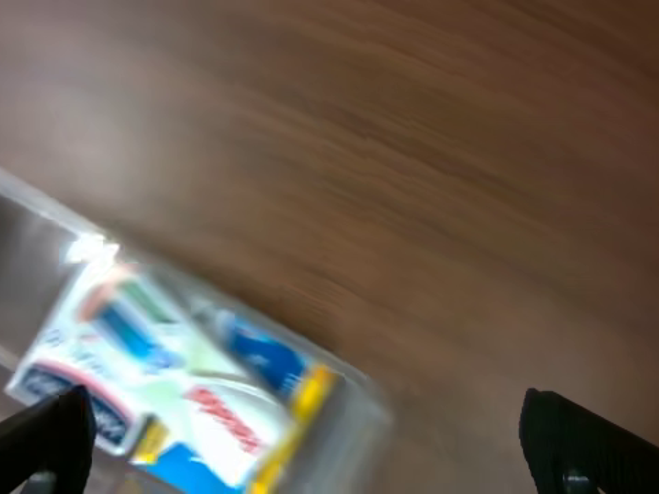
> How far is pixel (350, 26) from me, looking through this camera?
I'd estimate 31.6 cm.
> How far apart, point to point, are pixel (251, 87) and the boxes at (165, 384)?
It comes to 20.5 cm.
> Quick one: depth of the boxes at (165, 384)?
Looks like 23.1 cm.
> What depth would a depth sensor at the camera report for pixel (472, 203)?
It's roughly 30.4 cm from the lens.
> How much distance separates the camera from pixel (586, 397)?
29.3 cm.
